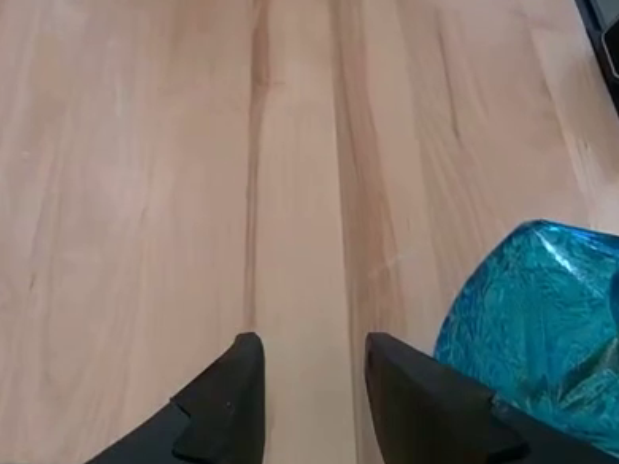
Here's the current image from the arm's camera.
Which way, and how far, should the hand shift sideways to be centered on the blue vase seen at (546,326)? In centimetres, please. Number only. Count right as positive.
+6.8
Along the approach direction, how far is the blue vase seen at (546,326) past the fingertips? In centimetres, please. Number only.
3.2
